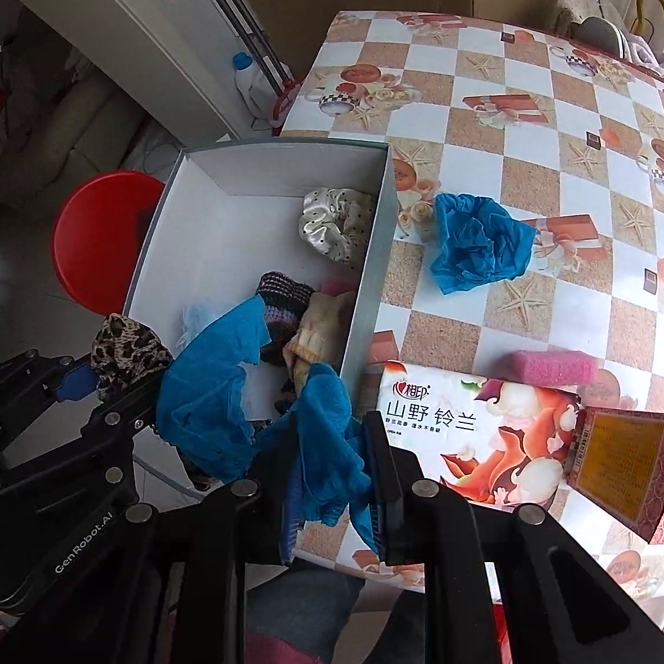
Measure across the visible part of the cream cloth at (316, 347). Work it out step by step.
True span ≈ 8.4 cm
Edges: (294, 389), (346, 291)
Span in pixels = √((346 − 294)² + (389 − 291)²) = 111 px
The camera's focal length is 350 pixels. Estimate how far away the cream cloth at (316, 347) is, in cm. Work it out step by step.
Distance = focal length × true span ÷ span in pixels = 350 × 8.4 ÷ 111 = 26.5 cm
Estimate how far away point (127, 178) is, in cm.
56.9
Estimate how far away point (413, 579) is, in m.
0.261
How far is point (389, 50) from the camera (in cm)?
35.6
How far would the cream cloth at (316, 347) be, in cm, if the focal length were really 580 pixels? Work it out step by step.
Distance = focal length × true span ÷ span in pixels = 580 × 8.4 ÷ 111 = 43.9 cm
